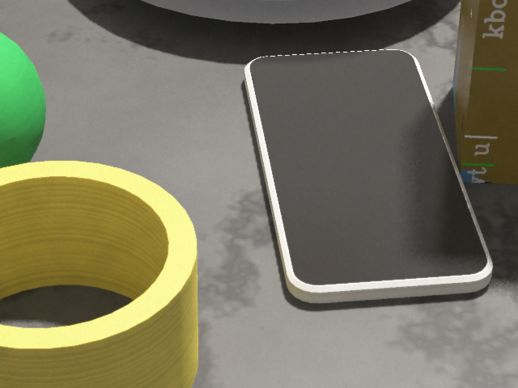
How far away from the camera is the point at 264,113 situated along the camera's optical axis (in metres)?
0.637

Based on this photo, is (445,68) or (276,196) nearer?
(276,196)

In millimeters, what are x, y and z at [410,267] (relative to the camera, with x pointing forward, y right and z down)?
(561, 53, 26)

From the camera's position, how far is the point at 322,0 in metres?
0.708

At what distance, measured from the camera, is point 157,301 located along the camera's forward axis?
0.486 meters

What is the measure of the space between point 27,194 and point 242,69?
16.5 centimetres

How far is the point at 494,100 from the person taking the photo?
0.591 m

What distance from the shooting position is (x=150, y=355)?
0.489m

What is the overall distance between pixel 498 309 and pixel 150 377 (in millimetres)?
133

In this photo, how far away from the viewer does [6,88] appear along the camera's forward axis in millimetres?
568

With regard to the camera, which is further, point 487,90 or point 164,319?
point 487,90

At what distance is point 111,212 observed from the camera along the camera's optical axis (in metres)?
0.540

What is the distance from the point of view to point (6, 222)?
541 millimetres

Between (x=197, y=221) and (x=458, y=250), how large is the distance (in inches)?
3.86

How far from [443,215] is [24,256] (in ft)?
0.502

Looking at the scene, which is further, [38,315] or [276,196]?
[276,196]

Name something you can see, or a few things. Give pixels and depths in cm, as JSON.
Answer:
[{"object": "phone", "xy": [362, 179], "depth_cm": 60.3}]

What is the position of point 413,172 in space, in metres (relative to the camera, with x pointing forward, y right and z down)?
(0.606, 0.059, -0.008)
